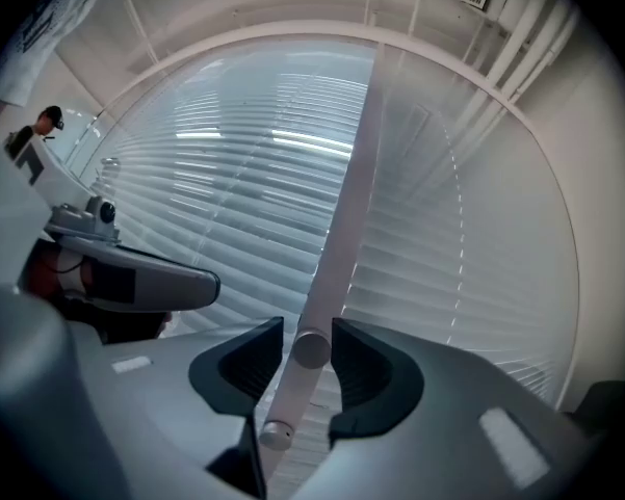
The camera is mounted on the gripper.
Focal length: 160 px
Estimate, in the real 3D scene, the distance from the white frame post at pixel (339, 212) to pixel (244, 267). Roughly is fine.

Around 12 centimeters.

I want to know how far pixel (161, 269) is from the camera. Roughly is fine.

Its depth is about 7 centimeters.

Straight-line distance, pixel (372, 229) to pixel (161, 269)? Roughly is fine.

Roughly 20 centimeters.

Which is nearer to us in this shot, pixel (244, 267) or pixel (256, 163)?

The closer one is pixel (244, 267).

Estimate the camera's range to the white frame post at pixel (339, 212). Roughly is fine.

The white frame post at pixel (339, 212) sits about 16 centimeters away.

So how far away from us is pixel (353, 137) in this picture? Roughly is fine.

Pixel (353, 137) sits about 21 centimeters away.

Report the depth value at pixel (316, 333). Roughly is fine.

It's about 12 centimeters away.

